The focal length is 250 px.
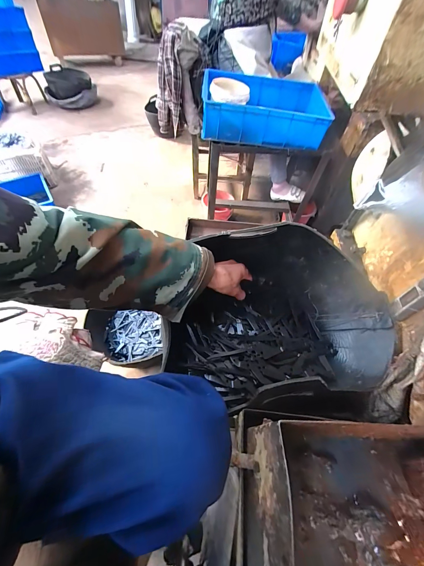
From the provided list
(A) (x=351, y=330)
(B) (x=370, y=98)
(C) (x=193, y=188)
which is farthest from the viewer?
(C) (x=193, y=188)

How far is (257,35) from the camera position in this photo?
1165 mm

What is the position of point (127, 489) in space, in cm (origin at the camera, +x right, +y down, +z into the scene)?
(-7.0, 17.1, 20.8)

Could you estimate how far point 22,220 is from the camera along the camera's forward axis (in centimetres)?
22.6

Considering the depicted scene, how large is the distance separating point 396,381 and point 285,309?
0.242 meters

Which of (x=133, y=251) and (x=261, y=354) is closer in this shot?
(x=133, y=251)

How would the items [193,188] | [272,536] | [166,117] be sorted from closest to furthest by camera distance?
[272,536] → [166,117] → [193,188]

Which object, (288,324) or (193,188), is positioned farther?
(193,188)

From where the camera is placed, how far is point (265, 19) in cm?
117.9

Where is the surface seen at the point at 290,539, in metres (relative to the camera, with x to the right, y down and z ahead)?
(0.070, 0.230, 0.225)

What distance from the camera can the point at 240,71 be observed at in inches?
48.26

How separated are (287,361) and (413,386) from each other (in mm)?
196

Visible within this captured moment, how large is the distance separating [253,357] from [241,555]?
10.04 inches

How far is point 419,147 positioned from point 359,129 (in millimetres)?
1013

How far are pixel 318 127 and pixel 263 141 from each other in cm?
21.8

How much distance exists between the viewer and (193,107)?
4.377 feet

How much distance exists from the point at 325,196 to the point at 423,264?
4.320ft

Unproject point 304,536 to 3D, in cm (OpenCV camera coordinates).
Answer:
(12.6, 34.7, 34.3)

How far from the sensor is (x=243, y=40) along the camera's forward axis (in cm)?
115.2

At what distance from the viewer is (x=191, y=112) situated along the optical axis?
4.490ft

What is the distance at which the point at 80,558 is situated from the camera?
0.494m

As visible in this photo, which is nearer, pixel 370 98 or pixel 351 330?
pixel 370 98

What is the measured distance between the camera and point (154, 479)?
205mm
